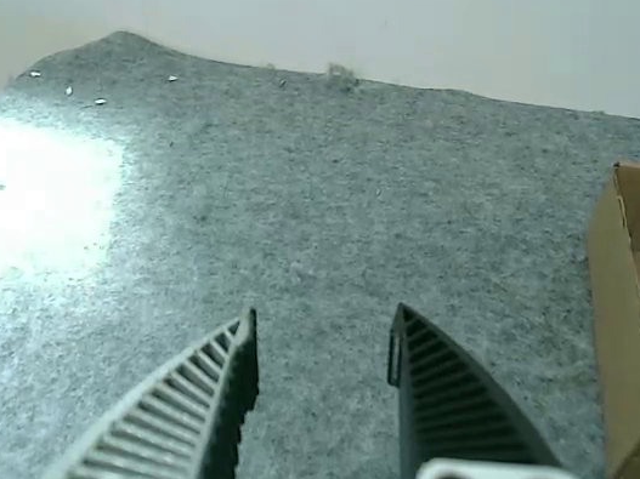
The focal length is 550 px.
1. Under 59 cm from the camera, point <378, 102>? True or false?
true
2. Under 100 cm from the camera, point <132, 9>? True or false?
true
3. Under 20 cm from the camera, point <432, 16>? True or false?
false
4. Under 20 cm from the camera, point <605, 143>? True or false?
false
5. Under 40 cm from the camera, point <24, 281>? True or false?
true
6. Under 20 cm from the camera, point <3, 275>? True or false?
false
